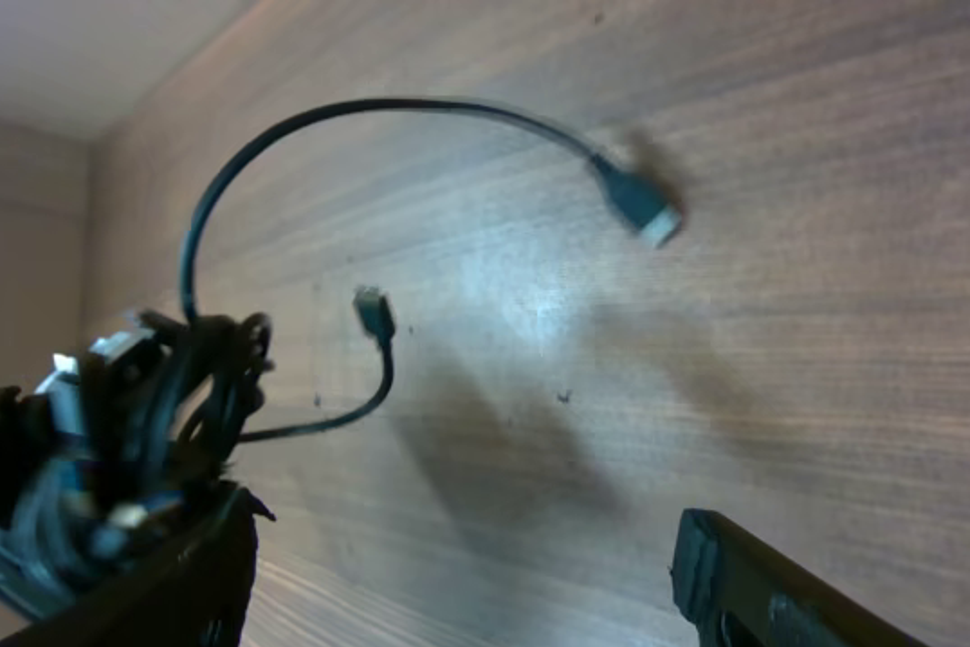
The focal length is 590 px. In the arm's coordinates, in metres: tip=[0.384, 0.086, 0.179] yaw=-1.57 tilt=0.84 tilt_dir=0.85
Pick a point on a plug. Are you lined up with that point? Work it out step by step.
Plug: pixel (637, 200)
Going straight down, the gripper lands at: (770, 440)
Offset right in the picture ≈ -0.054 m
Offset up in the picture ≈ 0.110 m
Picture right, in the arm's axes = (cos(yaw), sin(yaw)) = (cos(-1.57), sin(-1.57)) = (0.001, -1.000)
Picture up, in the arm's axes = (-sin(yaw), cos(yaw)) = (1.000, 0.001)
Move = offset right * picture right + offset up * picture up = -0.054 * (0.001, -1.000) + 0.110 * (1.000, 0.001) = (0.110, 0.054) m
Goal = tip + move = (0.384, 0.086) + (0.110, 0.054) = (0.494, 0.140) m
Length of the move = sqrt(0.110^2 + 0.054^2) = 0.123 m
Lined up (within 0.02 m)? 0.123 >= 0.02, so no
